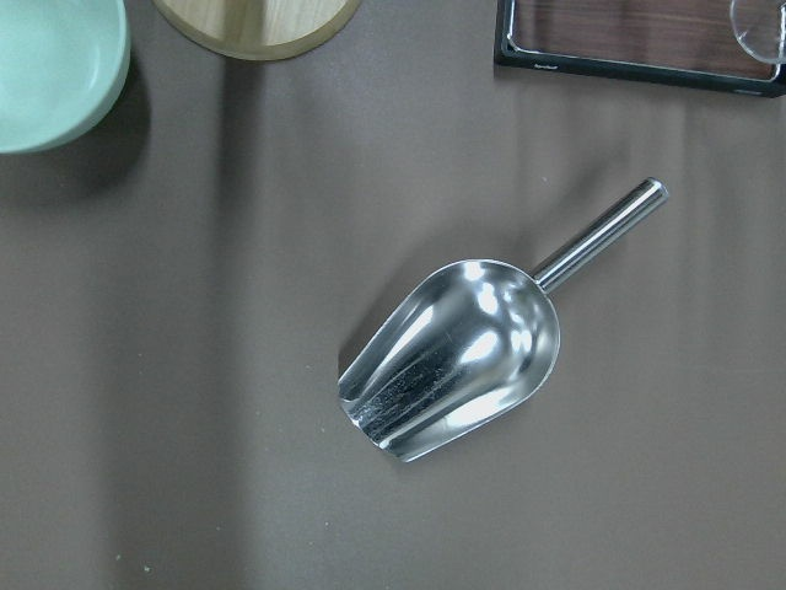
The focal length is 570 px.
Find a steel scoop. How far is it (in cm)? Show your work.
Location: (468, 347)
Edge pixels: (483, 260), (546, 376)
Apparent size = sqrt((546 - 483)^2 + (376 - 260)^2) = 132 px
True size: about 8.1 cm
Distance from the camera = focal length * true size / apparent size = 570 * 8.1 / 132 = 35.0 cm
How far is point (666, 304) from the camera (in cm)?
39.0
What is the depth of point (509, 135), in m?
0.374
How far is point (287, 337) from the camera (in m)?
0.366
